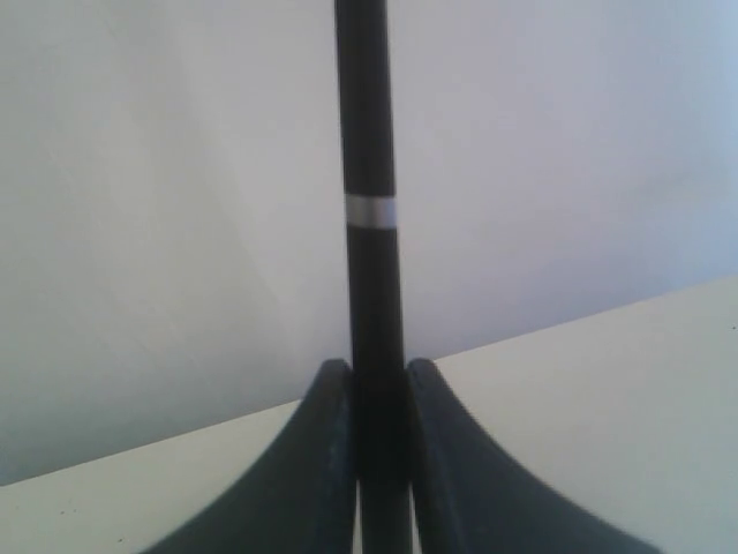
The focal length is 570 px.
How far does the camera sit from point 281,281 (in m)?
0.68

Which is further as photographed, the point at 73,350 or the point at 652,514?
the point at 73,350

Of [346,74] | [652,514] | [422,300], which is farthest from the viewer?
[422,300]

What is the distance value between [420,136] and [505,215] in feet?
0.42

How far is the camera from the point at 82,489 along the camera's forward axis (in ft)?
2.28

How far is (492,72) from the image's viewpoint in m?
0.56

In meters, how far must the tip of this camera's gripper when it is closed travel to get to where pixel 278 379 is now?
0.66

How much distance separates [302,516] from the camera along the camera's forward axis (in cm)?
6.8

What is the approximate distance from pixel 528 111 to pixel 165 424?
629 millimetres

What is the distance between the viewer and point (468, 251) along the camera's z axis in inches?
25.50

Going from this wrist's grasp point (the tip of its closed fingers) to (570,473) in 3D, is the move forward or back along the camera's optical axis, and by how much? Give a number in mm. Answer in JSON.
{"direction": "forward", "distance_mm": 308}

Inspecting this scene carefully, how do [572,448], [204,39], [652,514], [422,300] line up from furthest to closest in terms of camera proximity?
[422,300]
[204,39]
[572,448]
[652,514]

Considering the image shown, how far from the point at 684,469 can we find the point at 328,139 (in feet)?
1.40

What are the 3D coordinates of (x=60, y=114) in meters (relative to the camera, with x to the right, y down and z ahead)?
(-0.329, -0.148, 0.614)

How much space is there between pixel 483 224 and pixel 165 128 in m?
0.36

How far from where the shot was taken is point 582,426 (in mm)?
460

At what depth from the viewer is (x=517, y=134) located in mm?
586

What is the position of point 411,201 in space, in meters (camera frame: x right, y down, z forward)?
(0.048, -0.057, 0.626)

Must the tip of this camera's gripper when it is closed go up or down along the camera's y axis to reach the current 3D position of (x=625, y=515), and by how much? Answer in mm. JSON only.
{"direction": "down", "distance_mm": 142}

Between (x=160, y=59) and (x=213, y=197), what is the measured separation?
0.498ft

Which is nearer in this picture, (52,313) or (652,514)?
(652,514)

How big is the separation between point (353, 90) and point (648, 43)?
544 millimetres

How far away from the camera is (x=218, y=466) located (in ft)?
2.03

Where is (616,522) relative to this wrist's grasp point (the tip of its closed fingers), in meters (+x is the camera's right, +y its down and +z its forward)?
(0.164, 0.146, 0.263)

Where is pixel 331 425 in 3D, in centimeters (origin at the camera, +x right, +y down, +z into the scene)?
(-0.6, 2.8, 9.1)

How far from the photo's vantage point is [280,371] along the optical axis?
2.445ft

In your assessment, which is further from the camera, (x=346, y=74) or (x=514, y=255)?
(x=514, y=255)
